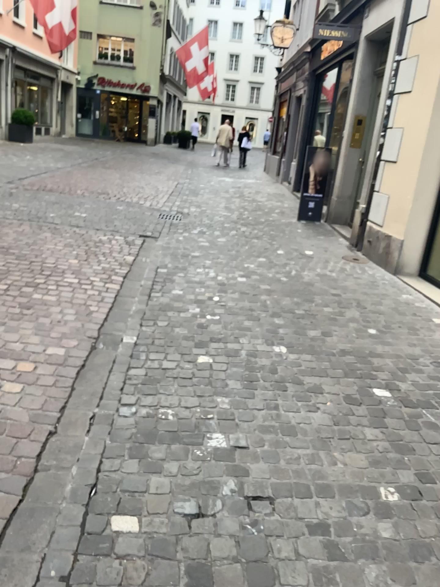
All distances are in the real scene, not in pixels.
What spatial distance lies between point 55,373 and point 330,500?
159 cm

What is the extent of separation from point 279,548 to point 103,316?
223 centimetres

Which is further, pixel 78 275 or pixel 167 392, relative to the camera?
pixel 78 275

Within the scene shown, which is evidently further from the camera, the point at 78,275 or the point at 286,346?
the point at 78,275

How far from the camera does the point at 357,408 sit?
2.67m

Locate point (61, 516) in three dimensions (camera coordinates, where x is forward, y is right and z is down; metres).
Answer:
(1.76, -0.56, 0.82)

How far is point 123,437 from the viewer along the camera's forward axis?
2236 mm

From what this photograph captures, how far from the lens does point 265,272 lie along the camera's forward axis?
4898 millimetres

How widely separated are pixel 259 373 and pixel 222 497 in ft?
3.68

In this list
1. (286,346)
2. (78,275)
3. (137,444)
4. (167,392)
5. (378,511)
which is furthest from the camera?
(78,275)

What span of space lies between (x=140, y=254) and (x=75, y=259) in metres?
0.64

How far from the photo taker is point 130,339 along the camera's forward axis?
10.7 feet

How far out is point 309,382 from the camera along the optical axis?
2918 millimetres

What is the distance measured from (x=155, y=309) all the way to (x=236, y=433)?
164 cm

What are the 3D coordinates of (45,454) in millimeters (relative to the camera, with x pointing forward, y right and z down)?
(2084, -734, 707)

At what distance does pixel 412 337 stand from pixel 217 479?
7.74 feet

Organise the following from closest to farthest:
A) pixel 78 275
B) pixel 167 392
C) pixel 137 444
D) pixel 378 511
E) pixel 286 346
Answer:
pixel 378 511 → pixel 137 444 → pixel 167 392 → pixel 286 346 → pixel 78 275

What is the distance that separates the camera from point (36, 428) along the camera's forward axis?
2223mm

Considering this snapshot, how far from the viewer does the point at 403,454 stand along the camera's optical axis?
231cm

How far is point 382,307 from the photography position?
4.49 metres

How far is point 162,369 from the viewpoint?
2920mm

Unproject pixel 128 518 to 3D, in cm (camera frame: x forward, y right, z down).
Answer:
(178, -33, 83)

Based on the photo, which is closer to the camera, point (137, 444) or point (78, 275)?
point (137, 444)
